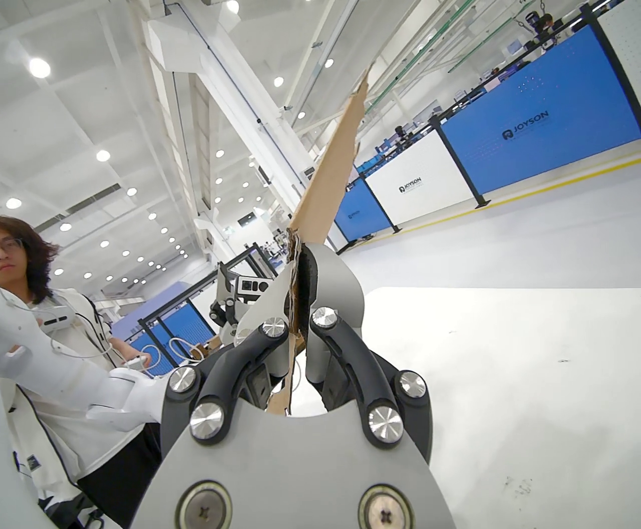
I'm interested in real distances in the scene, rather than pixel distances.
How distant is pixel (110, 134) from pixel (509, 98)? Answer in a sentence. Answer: Measured in 3D, the distance from pixel (509, 98) to pixel (110, 134) is 505 centimeters.
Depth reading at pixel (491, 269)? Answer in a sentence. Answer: From the lens, pixel (491, 269) is about 168 centimeters away.
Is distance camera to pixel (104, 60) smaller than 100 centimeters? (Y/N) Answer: N
